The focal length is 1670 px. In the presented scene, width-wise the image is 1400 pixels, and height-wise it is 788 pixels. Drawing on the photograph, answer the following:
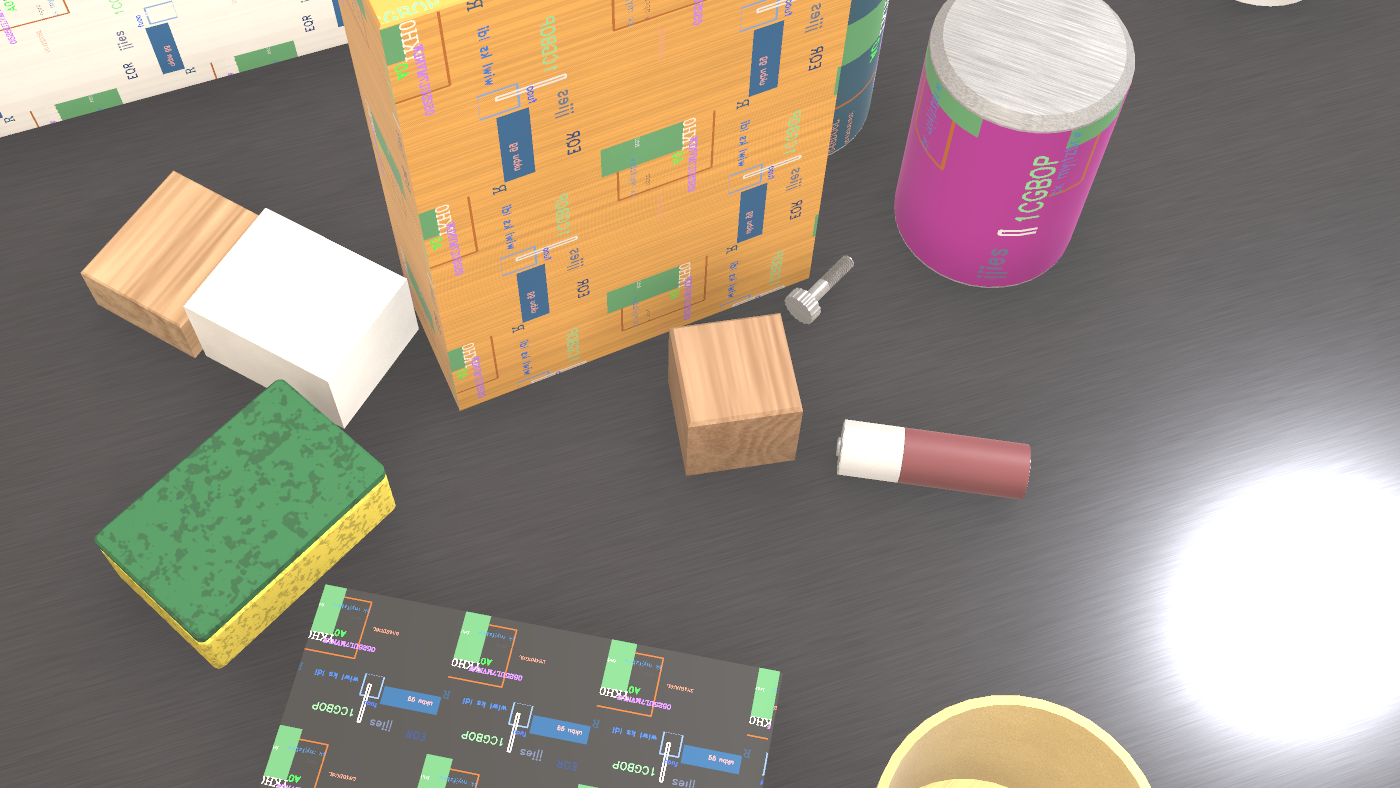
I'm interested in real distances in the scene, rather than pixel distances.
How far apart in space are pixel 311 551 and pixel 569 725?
114mm

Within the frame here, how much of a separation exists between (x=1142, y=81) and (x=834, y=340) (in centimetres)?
19.4

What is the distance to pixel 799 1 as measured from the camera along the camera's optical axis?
0.524 meters

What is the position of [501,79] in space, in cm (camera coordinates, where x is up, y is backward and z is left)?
(9.3, -49.3, 5.8)

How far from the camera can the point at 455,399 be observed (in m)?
0.646

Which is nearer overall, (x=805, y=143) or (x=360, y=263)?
(x=805, y=143)

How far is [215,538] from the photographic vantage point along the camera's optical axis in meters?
0.582

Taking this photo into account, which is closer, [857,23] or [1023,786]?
[1023,786]

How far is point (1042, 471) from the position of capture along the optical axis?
2.101 feet

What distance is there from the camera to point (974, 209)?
2.075 feet

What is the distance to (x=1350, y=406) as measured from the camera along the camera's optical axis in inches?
25.89

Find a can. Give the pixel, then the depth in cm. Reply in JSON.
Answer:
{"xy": [1009, 134], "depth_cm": 59.0}

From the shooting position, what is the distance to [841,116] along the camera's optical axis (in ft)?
2.248

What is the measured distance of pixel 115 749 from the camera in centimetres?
57.9

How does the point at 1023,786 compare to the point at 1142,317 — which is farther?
the point at 1142,317

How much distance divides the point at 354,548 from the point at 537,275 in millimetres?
124

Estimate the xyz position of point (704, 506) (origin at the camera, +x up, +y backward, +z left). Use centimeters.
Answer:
(-4.2, -63.0, -0.2)

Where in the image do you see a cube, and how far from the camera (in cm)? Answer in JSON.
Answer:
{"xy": [734, 394], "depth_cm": 60.5}

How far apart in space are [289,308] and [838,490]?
0.216m
